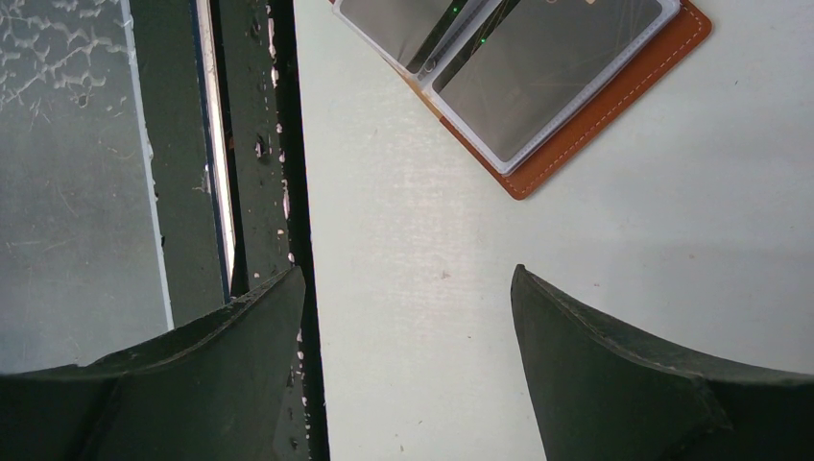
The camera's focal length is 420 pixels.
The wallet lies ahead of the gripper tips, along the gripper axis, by 8 centimeters.
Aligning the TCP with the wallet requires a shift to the right.
